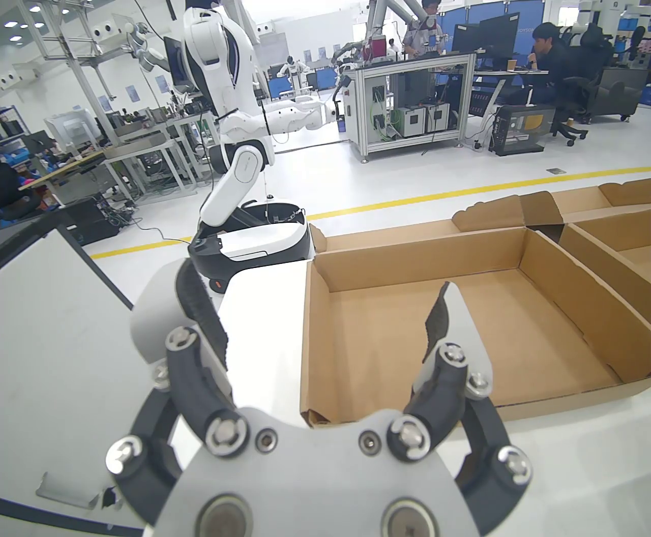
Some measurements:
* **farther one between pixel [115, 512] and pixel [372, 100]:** Pixel [372, 100]
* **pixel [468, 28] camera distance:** 2.38 m
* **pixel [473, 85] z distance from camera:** 2.51 m
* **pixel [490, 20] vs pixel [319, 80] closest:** Pixel [490, 20]
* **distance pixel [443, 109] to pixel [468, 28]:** 0.87 m
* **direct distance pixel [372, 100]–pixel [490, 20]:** 1.31 m
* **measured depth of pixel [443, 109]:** 2.63 m
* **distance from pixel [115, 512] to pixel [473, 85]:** 3.83 m
